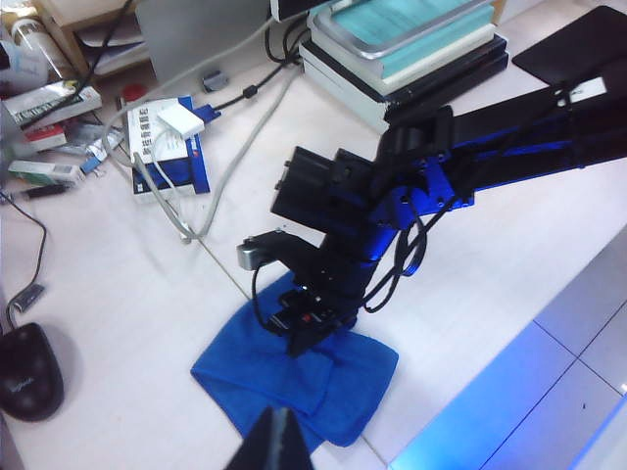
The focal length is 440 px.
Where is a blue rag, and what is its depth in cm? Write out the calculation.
Location: (334, 386)
Edges: (200, 355), (376, 407)
Apparent span = sqrt((376 - 200)^2 + (407 - 355)^2) = 184 px
Physical span ≈ 19.3 cm
Distance = focal length * physical span / apparent span = 440 * 19.3 / 184 = 46.2 cm
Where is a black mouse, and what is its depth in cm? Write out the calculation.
Location: (31, 381)
Edges: (31, 323), (31, 420)
Apparent span = 420 - 323 = 97 px
Physical span ≈ 10.3 cm
Distance = focal length * physical span / apparent span = 440 * 10.3 / 97 = 46.7 cm
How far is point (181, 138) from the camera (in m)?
0.650
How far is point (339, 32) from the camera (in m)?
0.676
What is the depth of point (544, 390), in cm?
125.0
